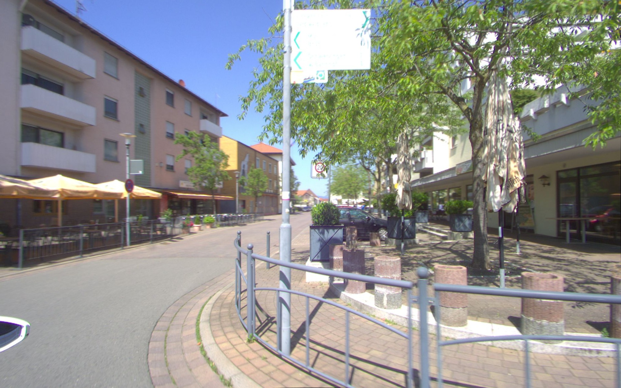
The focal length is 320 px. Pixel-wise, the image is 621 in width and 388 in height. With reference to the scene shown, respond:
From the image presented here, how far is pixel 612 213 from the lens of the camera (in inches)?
407

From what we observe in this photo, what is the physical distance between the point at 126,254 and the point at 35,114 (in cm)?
1156

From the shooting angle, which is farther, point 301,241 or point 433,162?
point 433,162

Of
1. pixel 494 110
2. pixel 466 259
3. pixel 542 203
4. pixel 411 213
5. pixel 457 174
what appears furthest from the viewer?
pixel 457 174

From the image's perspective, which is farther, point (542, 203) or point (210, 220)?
point (210, 220)

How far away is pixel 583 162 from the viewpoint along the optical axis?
1056 centimetres

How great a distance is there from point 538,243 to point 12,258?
53.9 ft

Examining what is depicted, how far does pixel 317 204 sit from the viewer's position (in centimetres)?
653

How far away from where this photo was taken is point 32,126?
57.3 ft

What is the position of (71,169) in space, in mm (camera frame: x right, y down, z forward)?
(-13881, -1671, 18416)

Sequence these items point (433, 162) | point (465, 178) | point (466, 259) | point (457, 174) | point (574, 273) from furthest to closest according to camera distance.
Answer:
1. point (433, 162)
2. point (465, 178)
3. point (457, 174)
4. point (466, 259)
5. point (574, 273)

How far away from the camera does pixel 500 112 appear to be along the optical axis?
4.93 metres

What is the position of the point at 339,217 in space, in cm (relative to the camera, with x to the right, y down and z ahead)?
(58, 35, 644)

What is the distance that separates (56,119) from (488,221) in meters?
21.8

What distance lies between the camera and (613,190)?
478 inches

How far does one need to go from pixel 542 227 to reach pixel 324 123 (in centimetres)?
1186

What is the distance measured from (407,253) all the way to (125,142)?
22.2m

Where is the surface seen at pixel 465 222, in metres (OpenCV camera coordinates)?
(6.21, 0.88, 12.73)

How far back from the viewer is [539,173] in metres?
12.9

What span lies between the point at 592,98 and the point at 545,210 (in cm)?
928

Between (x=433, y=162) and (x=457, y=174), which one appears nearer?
(x=457, y=174)

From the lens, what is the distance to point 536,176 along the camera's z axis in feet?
42.9

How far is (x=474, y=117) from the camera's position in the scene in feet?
21.4
